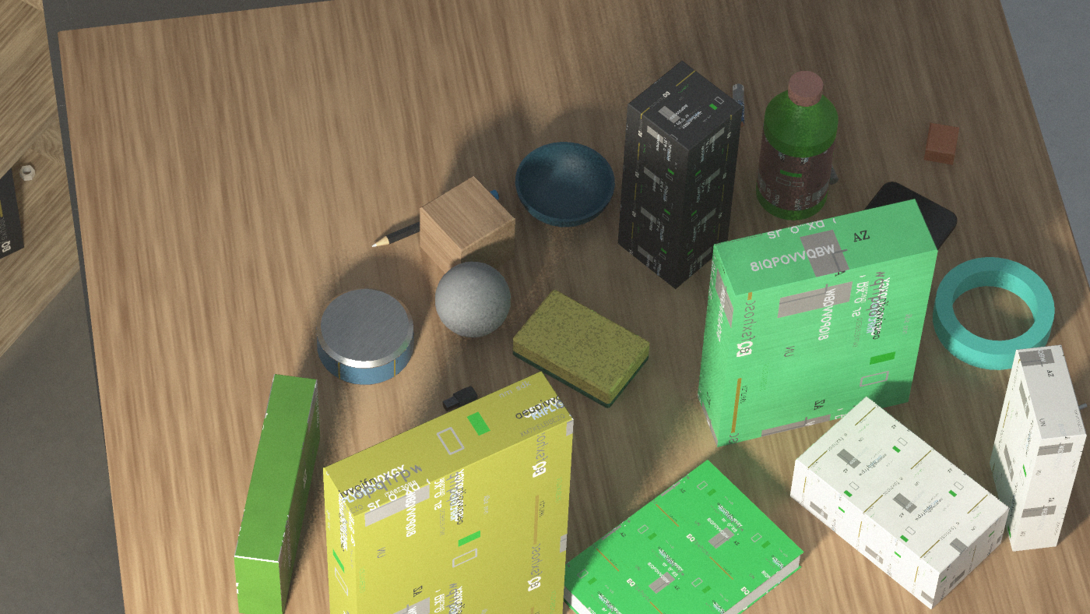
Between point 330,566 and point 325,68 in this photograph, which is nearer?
point 330,566

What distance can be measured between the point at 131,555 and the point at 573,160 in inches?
22.03

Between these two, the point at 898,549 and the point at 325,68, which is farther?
the point at 325,68

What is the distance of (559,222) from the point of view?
10.478ft

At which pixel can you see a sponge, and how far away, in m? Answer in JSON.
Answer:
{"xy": [581, 348], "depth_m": 3.120}

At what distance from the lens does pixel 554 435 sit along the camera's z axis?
2744mm

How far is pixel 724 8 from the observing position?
3378 mm

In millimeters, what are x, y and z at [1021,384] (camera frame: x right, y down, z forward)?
(393, 64, 2945)

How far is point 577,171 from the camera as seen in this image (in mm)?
3252

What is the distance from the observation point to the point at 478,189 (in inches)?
124.92

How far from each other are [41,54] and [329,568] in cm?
133.9

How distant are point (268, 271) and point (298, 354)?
9.4cm

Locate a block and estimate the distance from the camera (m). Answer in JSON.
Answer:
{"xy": [941, 143], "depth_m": 3.269}

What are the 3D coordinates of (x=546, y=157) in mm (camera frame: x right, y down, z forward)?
(1, -136, 3247)

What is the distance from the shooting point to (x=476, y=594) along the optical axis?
2878 millimetres

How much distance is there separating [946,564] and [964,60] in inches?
23.32

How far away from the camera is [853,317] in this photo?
298.7cm

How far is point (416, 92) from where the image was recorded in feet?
10.864

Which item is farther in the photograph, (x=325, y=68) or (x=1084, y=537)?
(x=325, y=68)
